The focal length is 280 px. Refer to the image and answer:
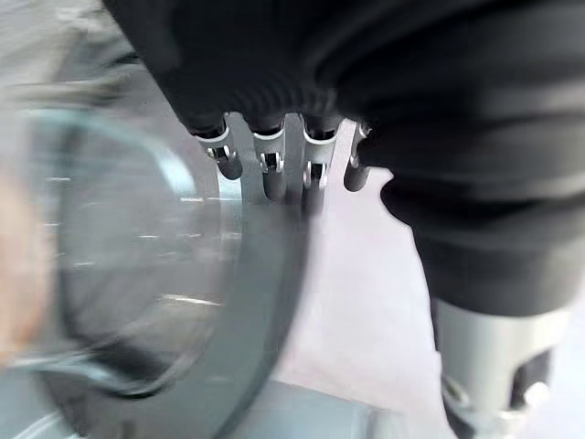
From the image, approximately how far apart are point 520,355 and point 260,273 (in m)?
0.186

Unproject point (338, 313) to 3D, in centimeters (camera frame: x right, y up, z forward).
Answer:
(11.5, -22.3, 82.1)

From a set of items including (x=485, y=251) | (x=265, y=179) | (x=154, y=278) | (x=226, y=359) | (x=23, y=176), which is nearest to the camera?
(x=485, y=251)

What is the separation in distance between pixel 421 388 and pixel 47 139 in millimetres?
796

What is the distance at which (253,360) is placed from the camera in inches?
6.56

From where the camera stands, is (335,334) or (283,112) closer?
(283,112)

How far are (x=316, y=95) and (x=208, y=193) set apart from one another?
0.593 feet

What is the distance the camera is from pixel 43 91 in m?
0.333

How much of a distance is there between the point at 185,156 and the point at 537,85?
8.48 inches

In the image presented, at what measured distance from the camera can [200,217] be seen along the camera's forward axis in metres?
0.236

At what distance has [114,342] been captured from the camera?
21.7 cm

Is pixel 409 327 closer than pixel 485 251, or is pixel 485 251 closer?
pixel 485 251

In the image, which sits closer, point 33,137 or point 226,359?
point 226,359

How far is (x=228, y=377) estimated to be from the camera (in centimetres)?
17.4

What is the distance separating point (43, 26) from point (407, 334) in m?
0.893

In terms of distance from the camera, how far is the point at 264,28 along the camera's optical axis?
0.165 feet

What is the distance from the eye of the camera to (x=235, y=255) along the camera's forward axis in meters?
0.197

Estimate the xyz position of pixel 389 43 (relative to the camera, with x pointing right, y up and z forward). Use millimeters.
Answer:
(14, 29, 43)

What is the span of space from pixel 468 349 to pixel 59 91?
1.320ft

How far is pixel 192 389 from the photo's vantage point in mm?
183

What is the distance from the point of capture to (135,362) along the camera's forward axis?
20.9 centimetres

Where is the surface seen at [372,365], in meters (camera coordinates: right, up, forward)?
(0.185, -0.324, 0.716)

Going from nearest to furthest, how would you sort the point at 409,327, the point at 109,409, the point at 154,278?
the point at 154,278, the point at 109,409, the point at 409,327
